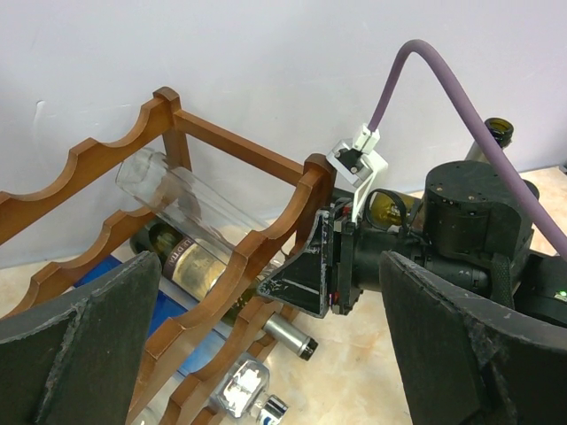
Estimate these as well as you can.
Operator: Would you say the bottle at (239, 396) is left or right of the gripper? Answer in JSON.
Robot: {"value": "left"}
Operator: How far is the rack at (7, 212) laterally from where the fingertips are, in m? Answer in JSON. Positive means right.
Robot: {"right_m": -0.226}
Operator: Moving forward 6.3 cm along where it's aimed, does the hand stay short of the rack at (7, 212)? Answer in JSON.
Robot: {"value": true}
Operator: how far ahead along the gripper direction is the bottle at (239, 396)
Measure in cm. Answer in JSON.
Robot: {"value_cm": 2.8}
